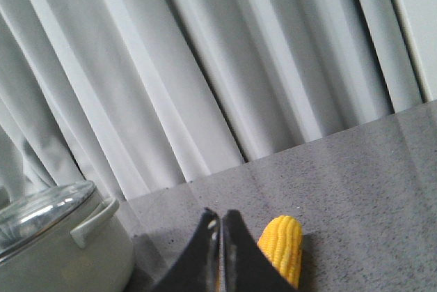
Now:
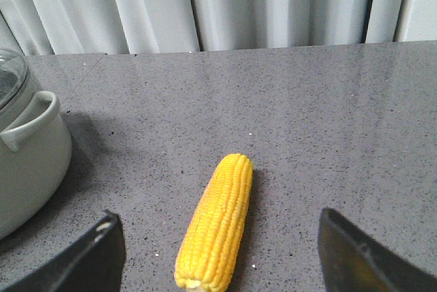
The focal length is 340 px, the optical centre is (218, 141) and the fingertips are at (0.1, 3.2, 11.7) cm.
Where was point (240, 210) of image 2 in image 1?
[289, 259]
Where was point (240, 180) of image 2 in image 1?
[286, 234]
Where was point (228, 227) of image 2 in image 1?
[278, 273]
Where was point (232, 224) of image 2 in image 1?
[282, 270]
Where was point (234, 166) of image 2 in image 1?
[279, 224]
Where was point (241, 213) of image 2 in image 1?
[291, 262]
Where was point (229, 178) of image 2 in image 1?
[274, 233]
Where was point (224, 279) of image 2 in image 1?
out of view
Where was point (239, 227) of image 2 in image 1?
[290, 274]
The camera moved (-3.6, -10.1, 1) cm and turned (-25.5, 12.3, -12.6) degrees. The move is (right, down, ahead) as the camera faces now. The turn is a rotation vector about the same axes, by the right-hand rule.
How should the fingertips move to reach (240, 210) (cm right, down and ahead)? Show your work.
Same point in image 1: (289, 259)
Lens distortion: small
With the camera's turn undone = (289, 259) rotated by (25.5, -12.3, 12.6) degrees = (203, 107)
Shift in y = 107 - 210 = -103 px
Pixels from centre = 107 - 141 = -34 px
Depth = (focal length * move down - pixels from centre * move ahead) / shift = (340 * (-10.1) - (-34) * 1) / (-103) = (-3434 - (-34)) / (-103) = -3400 / (-103) = 33.0 cm
Right of the camera = (x - centre x) * depth / focal length = (240 - 218) * 33.0 / 340 = 2.1 cm
Down from the camera = (y - centre y) * depth / focal length = (210 - 141) * 33.0 / 340 = 6.7 cm
Offset = (right, down, depth) - fingertips = (2.1, 6.7, 33.0) - (0.1, 3.2, 11.7) = (2.0, 3.5, 21.3) cm
Between the fingers? no
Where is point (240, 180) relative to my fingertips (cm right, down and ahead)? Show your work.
Same point in image 1: (286, 234)
Lens distortion: small
With the camera's turn undone = (286, 234) rotated by (25.5, -12.3, 12.6) degrees = (206, 84)
Shift in y = 84 - 180 = -96 px
Pixels from centre = 84 - 141 = -57 px
Depth = (focal length * move down - pixels from centre * move ahead) / shift = (340 * (-10.1) - (-57) * 1) / (-96) = (-3434 - (-57)) / (-96) = -3377 / (-96) = 35.2 cm
Right of the camera = (x - centre x) * depth / focal length = (240 - 218) * 35.2 / 340 = 2.3 cm
Down from the camera = (y - centre y) * depth / focal length = (180 - 141) * 35.2 / 340 = 4.0 cm
Offset = (right, down, depth) - fingertips = (2.3, 4.0, 35.2) - (0.1, 3.2, 11.7) = (2.2, 0.8, 23.5) cm
Between the fingers? no
